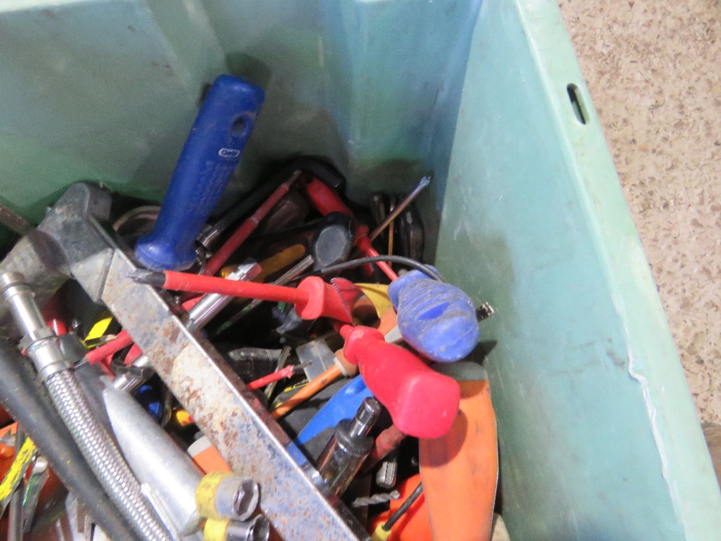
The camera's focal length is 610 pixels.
Tell me how far into the scene the black electrical wire near column 382, row 258 sits, measured from the camera.
A. 56.3 in
B. 9.0 in
C. 30.5 in
D. 16.5 in
D
Tell me how far into the scene the blue tool grip with ridges near column 201, row 171 sits, measured from the camera.
A. 14.2 in
B. 29.9 in
A
Tell me how far into the scene the metal rod near column 400, row 207 sits, measured from the camera.
A. 25.4 in
B. 37.3 in
C. 11.7 in
D. 17.3 in
D
Tell me how far into the scene pixel column 6, row 238 sits, measured from the camera.
A. 29.3 in
B. 16.6 in
B
Tell me how far into the scene pixel column 77, row 87 sits, measured from the camera.
A. 21.8 in
B. 12.4 in
B
Tell me how far into the scene pixel column 406, row 36 sits, measured from the camera.
A. 12.0 in
B. 5.8 in
C. 51.5 in
D. 24.8 in
A
